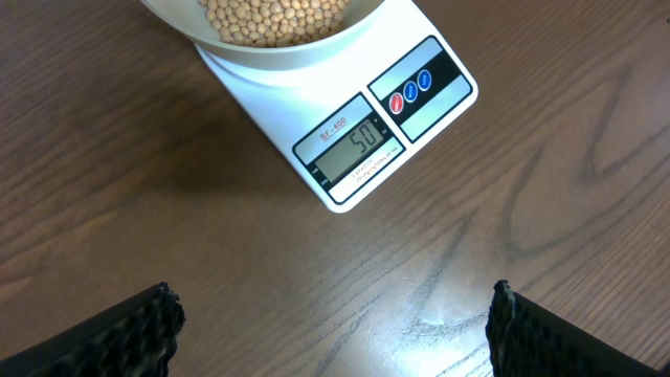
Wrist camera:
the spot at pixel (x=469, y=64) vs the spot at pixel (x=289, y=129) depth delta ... 1.5 inches
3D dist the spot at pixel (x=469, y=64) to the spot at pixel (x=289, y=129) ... 6.4 inches
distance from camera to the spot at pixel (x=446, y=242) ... 10.6 inches
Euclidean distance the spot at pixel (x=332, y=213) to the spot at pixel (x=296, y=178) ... 1.5 inches
